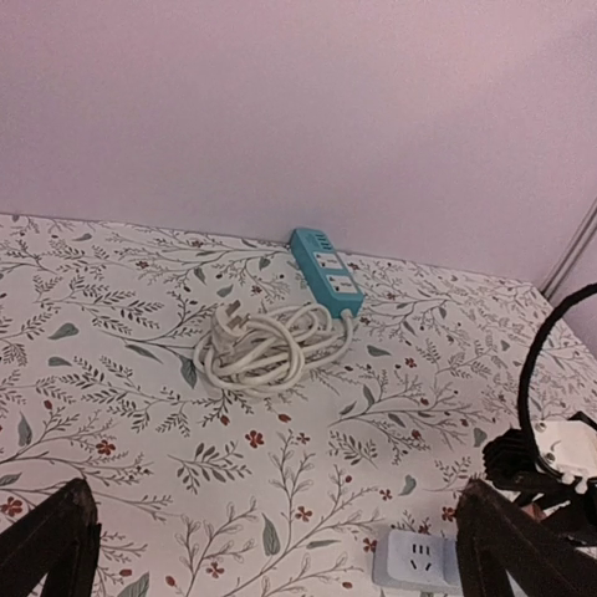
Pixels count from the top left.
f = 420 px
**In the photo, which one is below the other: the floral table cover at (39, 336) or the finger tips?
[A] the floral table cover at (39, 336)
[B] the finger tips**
B

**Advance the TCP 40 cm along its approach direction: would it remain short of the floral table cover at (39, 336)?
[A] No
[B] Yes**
A

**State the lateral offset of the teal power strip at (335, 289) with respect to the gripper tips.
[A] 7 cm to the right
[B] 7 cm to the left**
A

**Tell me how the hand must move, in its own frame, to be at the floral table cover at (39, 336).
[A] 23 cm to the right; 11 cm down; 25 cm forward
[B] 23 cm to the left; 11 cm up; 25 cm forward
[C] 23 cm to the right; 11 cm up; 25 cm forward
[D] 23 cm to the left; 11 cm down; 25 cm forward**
D

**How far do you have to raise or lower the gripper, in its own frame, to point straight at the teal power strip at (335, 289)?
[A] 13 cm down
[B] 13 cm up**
A

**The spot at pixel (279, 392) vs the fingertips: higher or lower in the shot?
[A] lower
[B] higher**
B

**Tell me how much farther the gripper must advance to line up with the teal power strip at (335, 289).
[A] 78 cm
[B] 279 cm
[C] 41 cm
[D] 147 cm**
C

